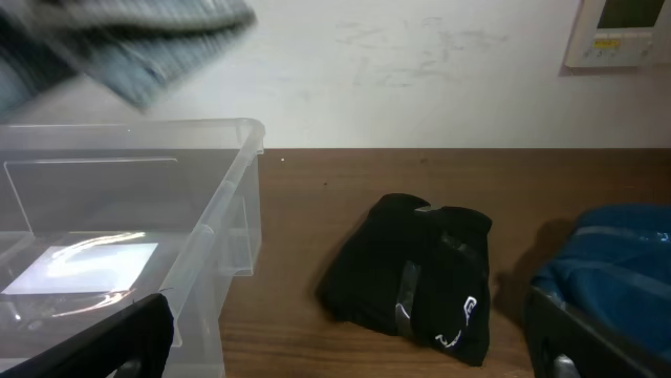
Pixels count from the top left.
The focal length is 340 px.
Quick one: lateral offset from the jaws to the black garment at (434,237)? Right 9.1 centimetres.
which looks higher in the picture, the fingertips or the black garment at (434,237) The black garment at (434,237).
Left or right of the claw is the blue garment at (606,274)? Right.
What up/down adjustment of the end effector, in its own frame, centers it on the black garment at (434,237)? Down 9.8 centimetres.
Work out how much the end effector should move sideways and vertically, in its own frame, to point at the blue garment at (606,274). Right 21.5 centimetres, down 10.1 centimetres.
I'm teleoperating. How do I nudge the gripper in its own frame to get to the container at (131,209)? Left 23.7 centimetres, down 11.6 centimetres, forward 27.5 centimetres.
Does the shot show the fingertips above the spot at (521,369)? Yes.
